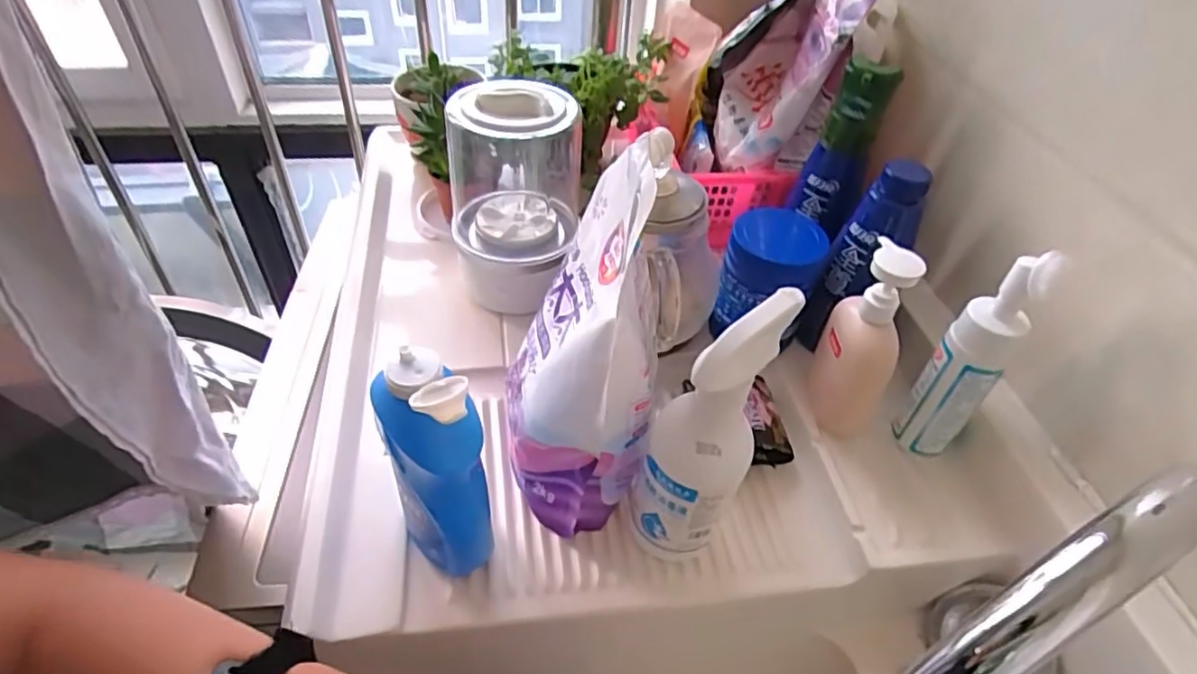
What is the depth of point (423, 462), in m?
0.39
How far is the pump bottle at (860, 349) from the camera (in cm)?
53.7
